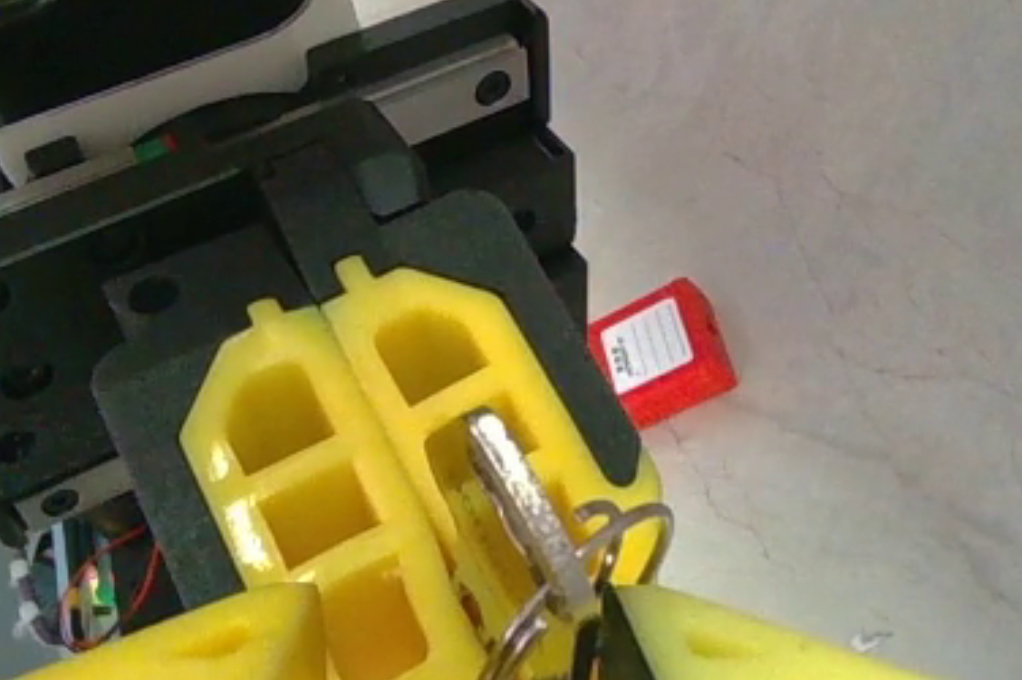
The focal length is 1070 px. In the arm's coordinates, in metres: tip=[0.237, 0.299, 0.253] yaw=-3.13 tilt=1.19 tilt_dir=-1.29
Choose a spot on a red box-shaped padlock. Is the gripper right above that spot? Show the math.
Red box-shaped padlock: at (661, 354)
Where the gripper would land: (505, 659)
Offset right in the picture ~ -0.064 m, ignoring height (the point only appears right of the landing spot because of the viewpoint)
Offset up in the picture ~ 0.158 m
Picture right, in the arm's axes = (cos(yaw), sin(yaw)) = (cos(-3.13), sin(-3.13)) = (-1.000, -0.012)
Picture up, in the arm's axes = (-sin(yaw), cos(yaw)) = (0.012, -1.000)
Move = offset right * picture right + offset up * picture up = -0.064 * (-1.000, -0.012) + 0.158 * (0.012, -1.000) = (0.066, -0.157) m
Goal = tip + move = (0.237, 0.299) + (0.066, -0.157) = (0.303, 0.142) m
Distance to move = sqrt(0.066**2 + (-0.157)**2) = 0.170 m
Lined up (within 0.02 m)? 0.170 >= 0.02, so no
